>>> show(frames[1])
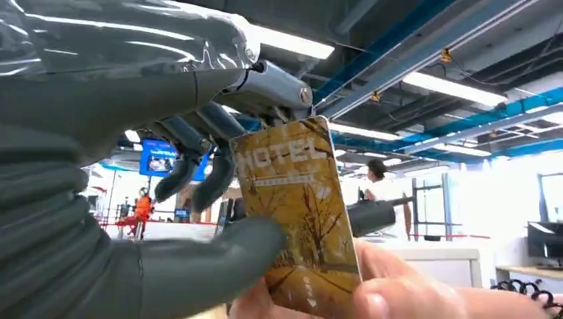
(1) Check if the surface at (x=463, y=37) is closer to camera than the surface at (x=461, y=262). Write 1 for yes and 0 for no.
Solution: 0
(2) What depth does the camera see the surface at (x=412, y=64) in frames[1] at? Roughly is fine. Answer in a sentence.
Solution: It's about 2356 mm away.
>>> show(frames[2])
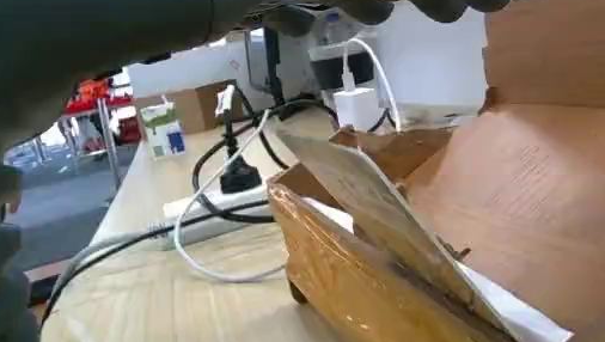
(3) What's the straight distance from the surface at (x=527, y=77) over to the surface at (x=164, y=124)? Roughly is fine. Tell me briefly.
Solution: About 931 mm, straight-line.
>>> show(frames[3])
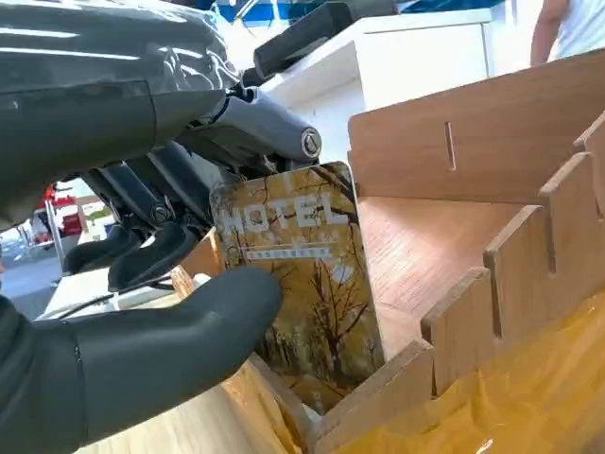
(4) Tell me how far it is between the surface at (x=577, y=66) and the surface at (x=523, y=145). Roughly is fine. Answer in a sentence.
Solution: My estimate is 43 mm.
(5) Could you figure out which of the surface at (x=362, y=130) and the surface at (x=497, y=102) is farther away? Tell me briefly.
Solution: The surface at (x=362, y=130), I'd say.
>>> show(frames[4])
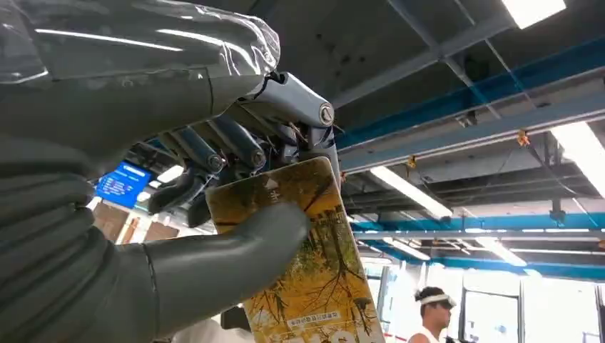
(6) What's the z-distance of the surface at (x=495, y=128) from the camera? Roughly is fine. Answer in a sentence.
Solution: I'd estimate 2048 mm.
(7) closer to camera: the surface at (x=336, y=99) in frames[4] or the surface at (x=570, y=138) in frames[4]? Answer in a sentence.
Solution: The nearer one is the surface at (x=570, y=138) in frames[4].
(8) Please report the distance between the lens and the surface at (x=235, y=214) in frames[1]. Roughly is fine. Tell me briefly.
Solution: About 1051 mm from the camera.
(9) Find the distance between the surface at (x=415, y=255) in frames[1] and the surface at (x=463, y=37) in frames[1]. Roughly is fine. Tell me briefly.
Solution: About 2185 mm, straight-line.
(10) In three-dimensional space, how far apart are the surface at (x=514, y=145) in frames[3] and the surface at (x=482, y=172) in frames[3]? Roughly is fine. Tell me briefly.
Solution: Just about 26 mm.
